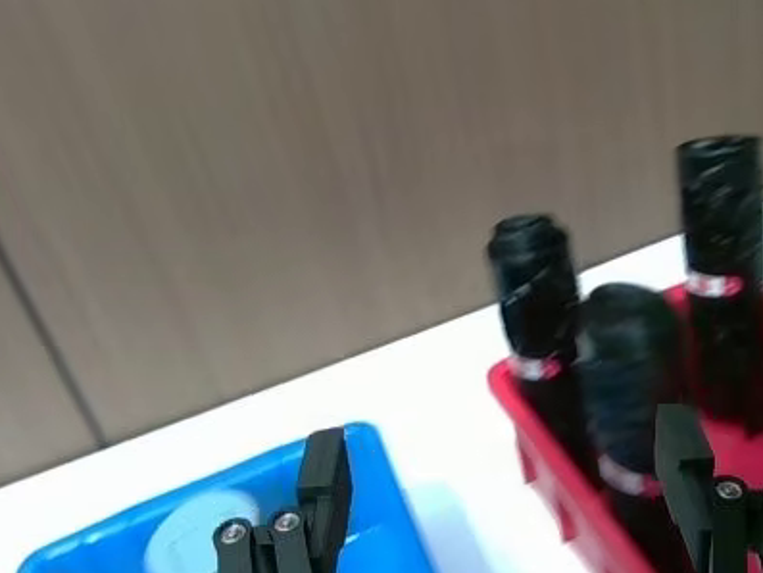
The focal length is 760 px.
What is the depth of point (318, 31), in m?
0.49
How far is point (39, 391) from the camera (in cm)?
50.6
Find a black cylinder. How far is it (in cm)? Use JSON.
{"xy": [721, 166], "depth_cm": 38.7}
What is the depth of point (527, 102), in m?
0.56
